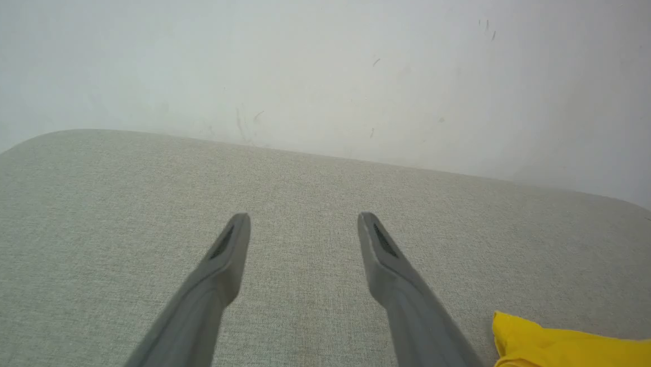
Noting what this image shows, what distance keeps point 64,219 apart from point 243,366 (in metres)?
0.222

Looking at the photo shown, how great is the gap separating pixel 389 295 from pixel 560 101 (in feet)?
2.151

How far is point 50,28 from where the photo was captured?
0.443 meters

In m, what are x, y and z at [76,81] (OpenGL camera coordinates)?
(-0.482, 0.198, -0.497)

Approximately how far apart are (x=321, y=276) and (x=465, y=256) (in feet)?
0.484

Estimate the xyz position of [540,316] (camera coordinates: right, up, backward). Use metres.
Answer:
(0.179, -0.111, -0.231)

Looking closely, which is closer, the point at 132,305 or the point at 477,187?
the point at 132,305

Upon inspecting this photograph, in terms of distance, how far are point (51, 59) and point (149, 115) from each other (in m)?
0.195

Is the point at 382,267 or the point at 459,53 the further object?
the point at 459,53

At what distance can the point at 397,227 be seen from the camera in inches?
11.65

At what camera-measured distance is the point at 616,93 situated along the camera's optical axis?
523 millimetres

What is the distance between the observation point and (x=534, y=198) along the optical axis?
421mm

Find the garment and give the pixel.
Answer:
(574,357)

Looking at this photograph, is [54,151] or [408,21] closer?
[54,151]

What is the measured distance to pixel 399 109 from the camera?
0.539m

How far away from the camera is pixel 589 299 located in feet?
0.844

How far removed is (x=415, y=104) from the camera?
0.533 metres

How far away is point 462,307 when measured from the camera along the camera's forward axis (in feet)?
0.743
